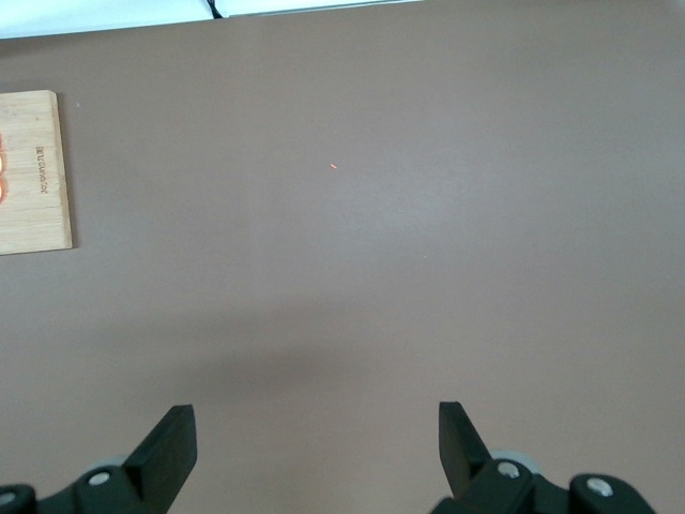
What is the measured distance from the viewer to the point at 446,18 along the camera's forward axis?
627mm

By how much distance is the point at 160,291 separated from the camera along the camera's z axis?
2.103ft

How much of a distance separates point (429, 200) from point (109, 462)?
648mm

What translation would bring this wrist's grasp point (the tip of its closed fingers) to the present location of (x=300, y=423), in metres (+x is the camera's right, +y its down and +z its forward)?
(-0.059, 0.197, 0.481)

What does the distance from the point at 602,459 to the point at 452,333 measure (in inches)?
12.22

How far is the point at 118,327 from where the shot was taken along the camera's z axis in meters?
0.64

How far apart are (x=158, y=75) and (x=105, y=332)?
40.7 centimetres

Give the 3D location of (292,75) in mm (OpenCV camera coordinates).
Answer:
(-80, -280, 631)

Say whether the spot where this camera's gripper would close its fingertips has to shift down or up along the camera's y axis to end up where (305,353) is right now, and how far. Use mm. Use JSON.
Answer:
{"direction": "down", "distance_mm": 88}

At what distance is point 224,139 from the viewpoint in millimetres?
634

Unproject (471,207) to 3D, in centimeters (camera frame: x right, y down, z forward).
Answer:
(19.3, -7.9, 63.4)

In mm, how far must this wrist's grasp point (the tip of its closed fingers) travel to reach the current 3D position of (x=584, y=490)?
96

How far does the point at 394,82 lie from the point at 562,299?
42.1 centimetres

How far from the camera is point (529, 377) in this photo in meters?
0.64

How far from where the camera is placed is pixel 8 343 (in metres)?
0.64

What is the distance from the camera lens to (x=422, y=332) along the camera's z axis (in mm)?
640

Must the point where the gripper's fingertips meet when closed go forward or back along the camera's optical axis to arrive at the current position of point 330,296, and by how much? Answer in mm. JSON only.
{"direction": "forward", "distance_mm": 476}

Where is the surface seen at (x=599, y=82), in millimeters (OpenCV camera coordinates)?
(390, -269, 627)

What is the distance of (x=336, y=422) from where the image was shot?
2.114 ft

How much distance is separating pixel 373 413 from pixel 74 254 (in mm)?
527

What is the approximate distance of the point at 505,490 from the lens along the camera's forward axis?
3.81 inches

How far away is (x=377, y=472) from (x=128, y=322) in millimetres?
454
